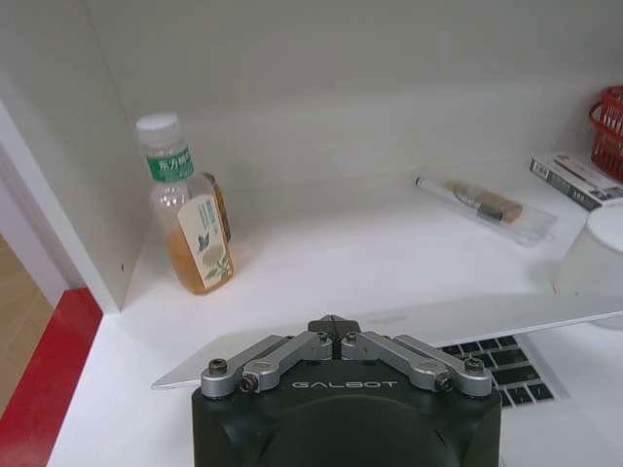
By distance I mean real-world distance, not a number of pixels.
How long would a straight line from the spot at (501, 103) to the spot at (563, 149) be?
=> 5.7 inches
How much is the distance from the spot at (162, 107) to the spot at (318, 272)?
=> 12.6 inches
distance from camera to the spot at (162, 107)?
=> 20.6 inches
How far would I have to move to get from the spot at (34, 259) to the spot at (276, 204) in a straight line?
=> 18.0 inches
Need the closer of the spot at (318, 272) and the spot at (34, 259) to the camera.
=> the spot at (318, 272)
